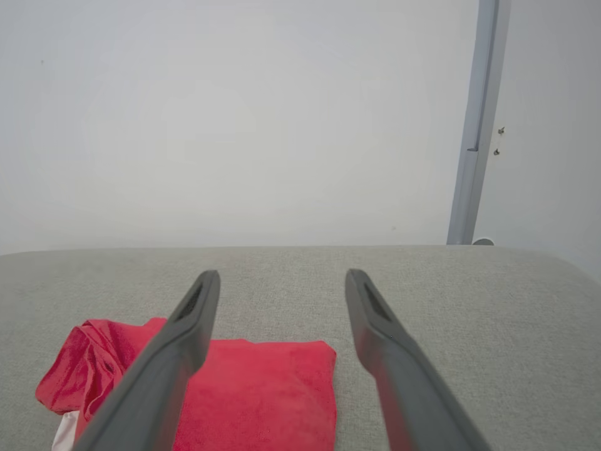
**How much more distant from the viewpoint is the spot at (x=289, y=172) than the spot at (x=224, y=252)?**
5.4 inches

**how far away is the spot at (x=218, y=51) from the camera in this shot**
20.8 inches

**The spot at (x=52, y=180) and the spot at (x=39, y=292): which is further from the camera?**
The spot at (x=52, y=180)

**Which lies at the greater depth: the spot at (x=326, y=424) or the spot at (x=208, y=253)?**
The spot at (x=208, y=253)

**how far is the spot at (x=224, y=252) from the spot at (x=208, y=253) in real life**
1.0 inches

